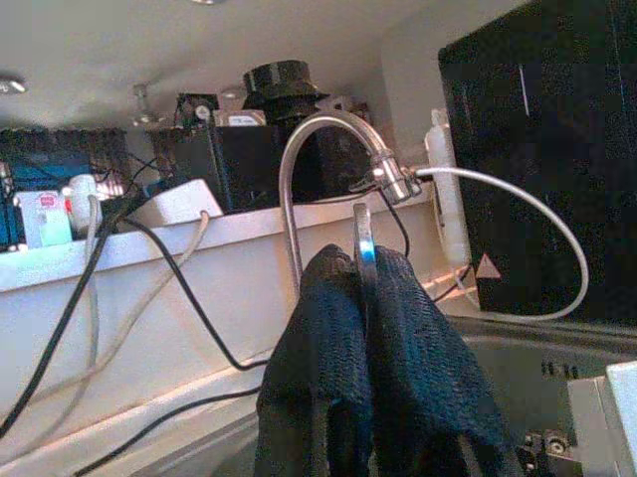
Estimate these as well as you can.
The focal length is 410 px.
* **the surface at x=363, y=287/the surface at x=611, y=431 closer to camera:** surface at x=363, y=287
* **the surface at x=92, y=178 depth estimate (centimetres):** 44.8
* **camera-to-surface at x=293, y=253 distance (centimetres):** 54.3
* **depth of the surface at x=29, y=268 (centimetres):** 39.7
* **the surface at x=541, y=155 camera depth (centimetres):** 56.5
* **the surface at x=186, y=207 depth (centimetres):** 47.4
